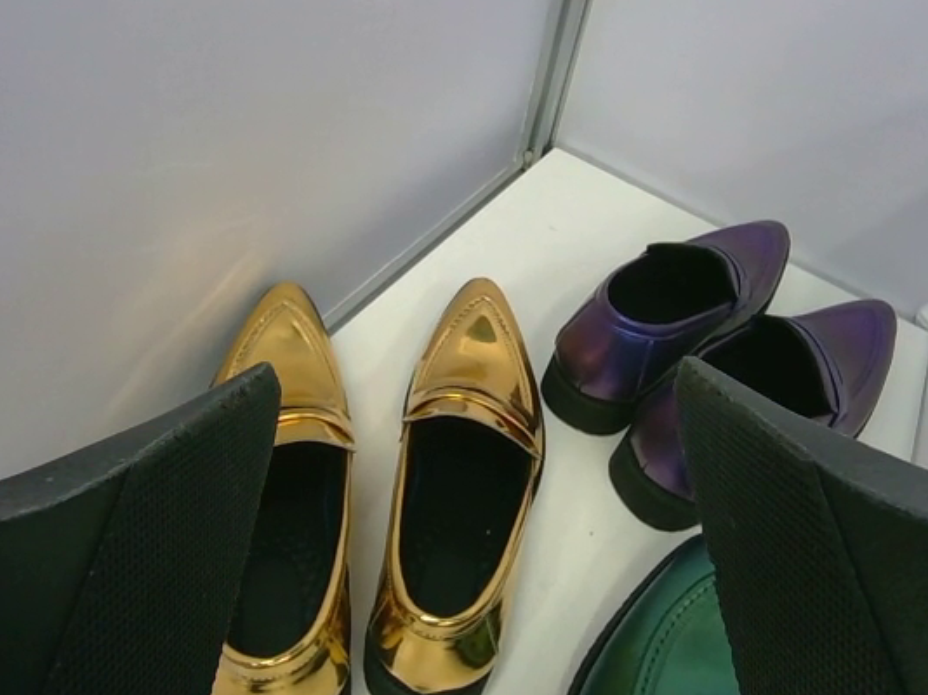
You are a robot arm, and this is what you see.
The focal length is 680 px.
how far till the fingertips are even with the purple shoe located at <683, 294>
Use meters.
0.235 meters

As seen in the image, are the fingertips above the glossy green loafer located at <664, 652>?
yes

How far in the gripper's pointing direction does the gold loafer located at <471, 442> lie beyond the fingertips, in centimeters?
9.8 centimeters

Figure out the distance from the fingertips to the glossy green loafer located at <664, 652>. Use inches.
10.8 inches

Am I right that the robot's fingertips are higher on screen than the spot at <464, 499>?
yes

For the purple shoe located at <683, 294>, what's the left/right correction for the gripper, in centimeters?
15.3 centimeters right

